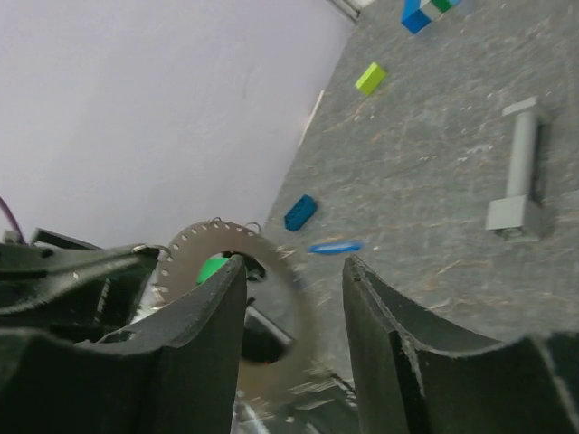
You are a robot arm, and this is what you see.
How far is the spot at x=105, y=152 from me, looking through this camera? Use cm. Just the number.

76.4

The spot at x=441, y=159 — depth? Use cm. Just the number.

47.1

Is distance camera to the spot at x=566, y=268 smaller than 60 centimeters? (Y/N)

Y

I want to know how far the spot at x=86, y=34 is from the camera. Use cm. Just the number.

73.0

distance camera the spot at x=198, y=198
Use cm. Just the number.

85.1

